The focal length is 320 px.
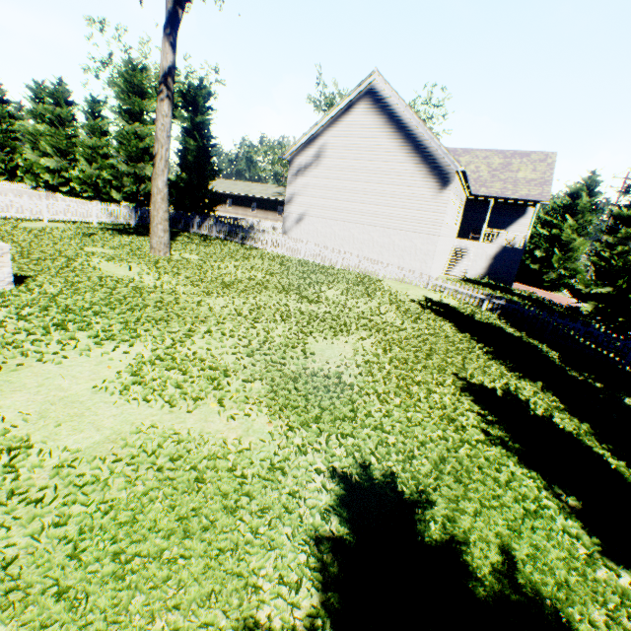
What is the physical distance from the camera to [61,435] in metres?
3.65

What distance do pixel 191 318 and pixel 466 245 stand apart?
80.1ft

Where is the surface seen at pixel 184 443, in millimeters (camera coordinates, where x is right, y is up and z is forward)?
(-1635, -1598, 3949)

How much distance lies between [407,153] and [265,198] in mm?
35072

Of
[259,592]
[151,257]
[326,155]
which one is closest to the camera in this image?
[259,592]

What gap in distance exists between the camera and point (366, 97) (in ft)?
57.7

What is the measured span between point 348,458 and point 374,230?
1644 cm

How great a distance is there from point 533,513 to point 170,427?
4.97 metres

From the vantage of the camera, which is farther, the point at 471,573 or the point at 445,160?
the point at 445,160

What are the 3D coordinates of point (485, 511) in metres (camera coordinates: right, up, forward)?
(2.19, -2.52, 4.06)

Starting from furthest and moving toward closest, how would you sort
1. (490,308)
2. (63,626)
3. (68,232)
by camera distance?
(68,232), (490,308), (63,626)

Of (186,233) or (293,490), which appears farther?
(186,233)

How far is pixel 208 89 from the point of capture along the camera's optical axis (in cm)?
2608

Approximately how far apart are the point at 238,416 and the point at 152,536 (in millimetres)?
1840

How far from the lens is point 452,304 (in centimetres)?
1491

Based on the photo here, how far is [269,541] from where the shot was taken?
3039 mm

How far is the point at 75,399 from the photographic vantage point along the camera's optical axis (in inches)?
166

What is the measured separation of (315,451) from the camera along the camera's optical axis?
4297 millimetres

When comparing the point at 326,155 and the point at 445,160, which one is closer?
the point at 445,160

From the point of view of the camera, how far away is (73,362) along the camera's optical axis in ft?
16.3

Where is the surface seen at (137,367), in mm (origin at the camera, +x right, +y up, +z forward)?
(-2906, -845, 5152)

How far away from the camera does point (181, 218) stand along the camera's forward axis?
82.5 feet

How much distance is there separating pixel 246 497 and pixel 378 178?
59.7 feet
